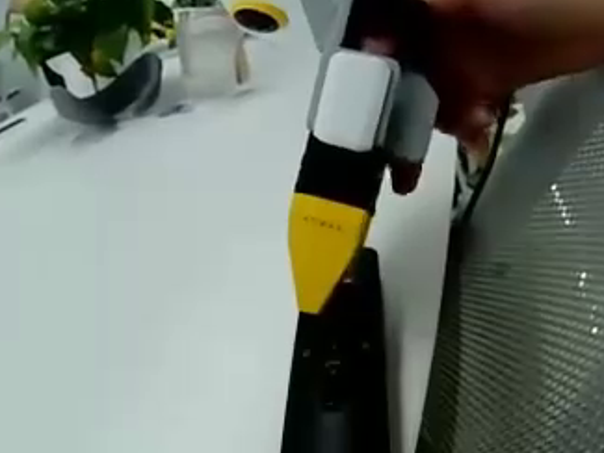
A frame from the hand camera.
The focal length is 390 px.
Along the camera's viewing axis, the potted green plant seen at (105, 21) is 18.5 inches out.
In camera coordinates, the white table seen at (39, 364) has a depth of 6.7 inches.
In the depth comparison of the black remote control seen at (337, 401) and the surface at (77, 173), the closer one is the black remote control seen at (337, 401).
Looking through the camera, the surface at (294, 26) is about 6.6 inches away.
Seen from the camera, the surface at (519, 234) lies at a depth of 6.6 inches.
In camera coordinates, the surface at (214, 327) has a depth of 7.4 inches.
